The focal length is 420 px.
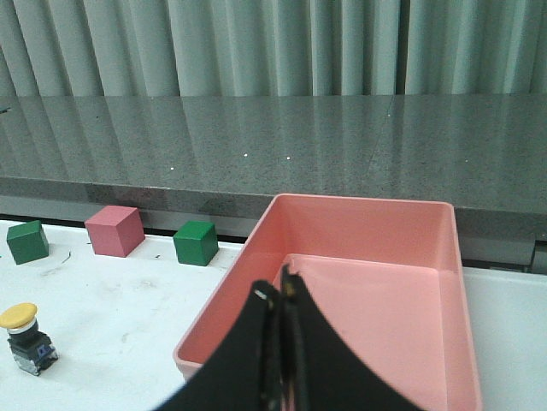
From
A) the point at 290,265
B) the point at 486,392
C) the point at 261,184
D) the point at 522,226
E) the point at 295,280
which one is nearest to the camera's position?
the point at 295,280

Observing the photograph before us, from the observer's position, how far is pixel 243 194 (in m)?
0.644

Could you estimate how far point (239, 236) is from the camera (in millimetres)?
696

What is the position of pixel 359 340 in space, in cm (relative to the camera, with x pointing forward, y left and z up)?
(48.0, -10.0, -16.4)

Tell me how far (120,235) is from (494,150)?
2.085 ft

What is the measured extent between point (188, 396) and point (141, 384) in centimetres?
44.9

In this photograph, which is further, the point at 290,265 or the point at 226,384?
the point at 290,265

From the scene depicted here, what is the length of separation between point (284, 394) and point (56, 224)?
2.702ft

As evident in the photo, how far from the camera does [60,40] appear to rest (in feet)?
4.585

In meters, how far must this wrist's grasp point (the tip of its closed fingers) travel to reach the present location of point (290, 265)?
0.507

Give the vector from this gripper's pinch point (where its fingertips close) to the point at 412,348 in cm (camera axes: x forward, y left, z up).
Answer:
(34.7, -15.2, -13.5)

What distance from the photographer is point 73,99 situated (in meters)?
1.406

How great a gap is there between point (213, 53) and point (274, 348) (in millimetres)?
1290

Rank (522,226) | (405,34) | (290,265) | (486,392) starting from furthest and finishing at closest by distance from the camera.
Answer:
(405,34) > (290,265) > (522,226) > (486,392)

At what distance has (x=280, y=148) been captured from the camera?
0.819m

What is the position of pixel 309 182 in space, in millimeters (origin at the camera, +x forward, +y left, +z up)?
(663, -61, 20)

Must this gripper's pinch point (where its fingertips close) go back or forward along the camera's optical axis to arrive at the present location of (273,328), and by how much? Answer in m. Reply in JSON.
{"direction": "back", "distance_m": 0.027}

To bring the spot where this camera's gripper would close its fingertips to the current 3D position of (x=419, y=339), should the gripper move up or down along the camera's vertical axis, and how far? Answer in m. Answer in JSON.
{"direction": "down", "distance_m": 0.129}

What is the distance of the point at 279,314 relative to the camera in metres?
0.096

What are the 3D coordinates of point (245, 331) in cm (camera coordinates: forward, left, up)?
(8.6, 0.5, -2.8)

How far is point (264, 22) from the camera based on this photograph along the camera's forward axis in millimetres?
1182

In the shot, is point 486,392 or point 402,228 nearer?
point 486,392

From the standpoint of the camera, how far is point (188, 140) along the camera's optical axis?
35.57 inches

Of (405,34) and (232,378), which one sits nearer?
(232,378)

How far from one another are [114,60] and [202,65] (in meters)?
0.312

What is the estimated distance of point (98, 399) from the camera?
44.6 cm

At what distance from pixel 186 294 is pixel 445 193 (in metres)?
0.389
